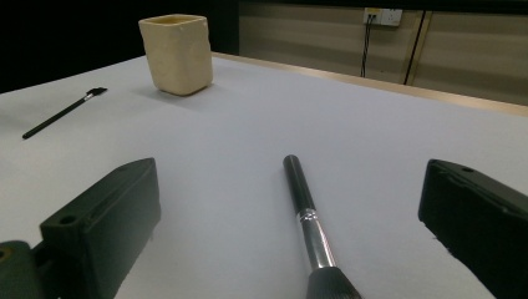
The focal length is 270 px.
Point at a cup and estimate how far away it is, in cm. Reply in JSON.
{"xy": [174, 34], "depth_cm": 37.8}
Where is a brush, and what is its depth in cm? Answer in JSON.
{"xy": [330, 285], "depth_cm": 14.9}
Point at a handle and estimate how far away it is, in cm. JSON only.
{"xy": [301, 196], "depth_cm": 22.0}
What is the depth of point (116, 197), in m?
0.065
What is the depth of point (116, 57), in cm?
90.5
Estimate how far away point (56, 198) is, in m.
0.245
